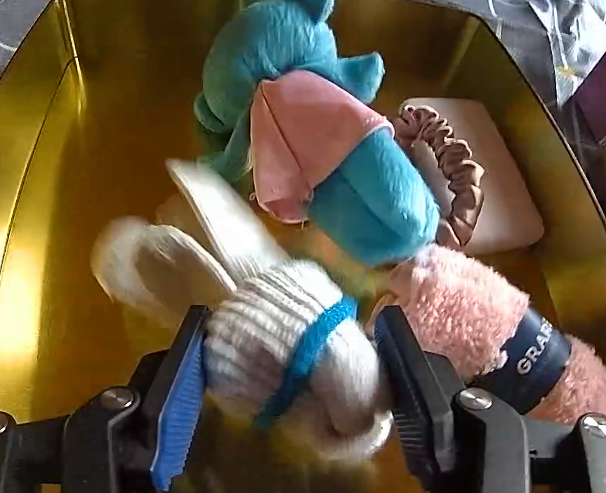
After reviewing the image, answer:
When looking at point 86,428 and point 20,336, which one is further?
point 20,336

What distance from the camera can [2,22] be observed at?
24.9 cm

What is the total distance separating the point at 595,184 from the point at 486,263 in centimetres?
12.1

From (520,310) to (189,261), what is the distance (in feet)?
0.383

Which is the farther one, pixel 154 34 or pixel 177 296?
pixel 154 34

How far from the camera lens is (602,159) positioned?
238mm

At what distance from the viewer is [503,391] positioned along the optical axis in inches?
5.48

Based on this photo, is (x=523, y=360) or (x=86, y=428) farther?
(x=523, y=360)

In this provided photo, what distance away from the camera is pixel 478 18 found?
0.786 ft

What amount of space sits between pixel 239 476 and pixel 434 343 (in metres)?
0.088

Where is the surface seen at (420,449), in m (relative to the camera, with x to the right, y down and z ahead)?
(0.022, 0.039, 0.074)

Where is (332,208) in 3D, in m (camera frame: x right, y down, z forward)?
(0.011, -0.014, 0.162)

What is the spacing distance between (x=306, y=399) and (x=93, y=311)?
0.381ft

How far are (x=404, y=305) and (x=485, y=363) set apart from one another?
1.44 inches

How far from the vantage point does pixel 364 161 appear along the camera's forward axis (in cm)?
15.3

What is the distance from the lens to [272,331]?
0.328 feet

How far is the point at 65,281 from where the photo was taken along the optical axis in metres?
0.172

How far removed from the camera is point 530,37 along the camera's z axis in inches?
12.21

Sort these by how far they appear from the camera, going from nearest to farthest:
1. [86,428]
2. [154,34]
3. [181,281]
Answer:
[86,428], [181,281], [154,34]

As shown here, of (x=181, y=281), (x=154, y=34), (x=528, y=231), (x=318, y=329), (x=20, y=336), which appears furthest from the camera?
(x=154, y=34)

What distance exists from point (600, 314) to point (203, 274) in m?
0.176

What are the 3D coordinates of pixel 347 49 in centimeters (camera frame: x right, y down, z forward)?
(3.0, -12.9, 26.2)

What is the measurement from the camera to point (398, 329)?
10.4 centimetres
